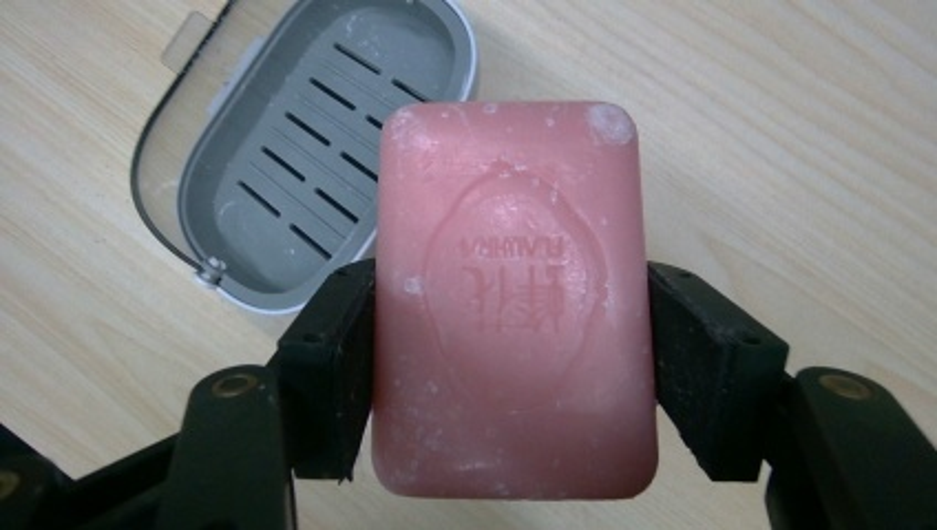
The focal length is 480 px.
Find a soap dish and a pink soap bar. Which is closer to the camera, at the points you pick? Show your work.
Soap dish: pixel (255, 171), depth ≈ 18.7 cm
Pink soap bar: pixel (516, 367), depth ≈ 8.4 cm
Depths: 8.4 < 18.7
Closer: pink soap bar
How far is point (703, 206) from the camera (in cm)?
20.4
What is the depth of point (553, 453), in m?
0.083
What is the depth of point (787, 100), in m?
0.202
